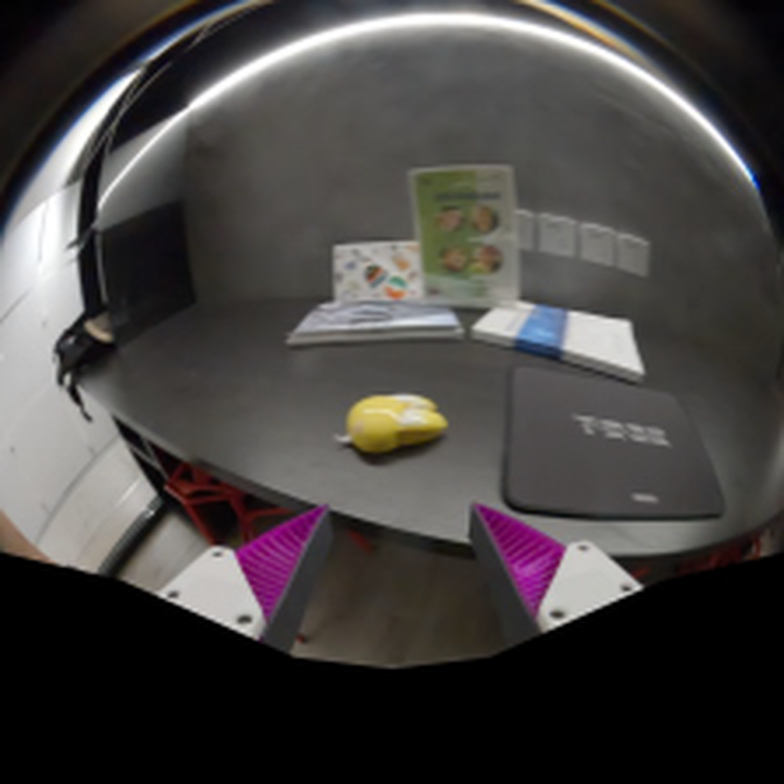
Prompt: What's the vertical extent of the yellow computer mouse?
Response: 3 cm

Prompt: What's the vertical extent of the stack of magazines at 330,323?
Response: 2 cm

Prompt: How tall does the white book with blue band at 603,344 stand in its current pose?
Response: 3 cm

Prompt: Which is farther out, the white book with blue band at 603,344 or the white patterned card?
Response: the white patterned card

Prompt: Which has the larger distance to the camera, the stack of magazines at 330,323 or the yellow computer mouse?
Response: the stack of magazines

